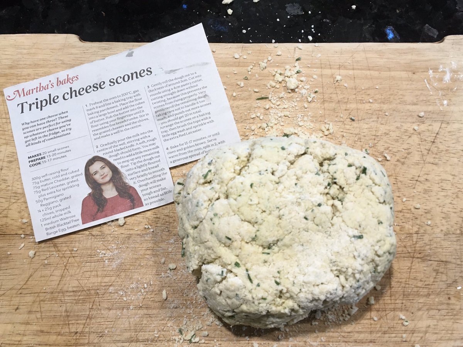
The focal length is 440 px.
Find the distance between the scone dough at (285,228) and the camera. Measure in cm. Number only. 26.0
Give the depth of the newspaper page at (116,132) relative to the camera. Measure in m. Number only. 0.329
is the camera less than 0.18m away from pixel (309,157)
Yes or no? No
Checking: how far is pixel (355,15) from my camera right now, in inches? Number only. 14.1
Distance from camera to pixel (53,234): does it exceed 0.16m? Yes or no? Yes
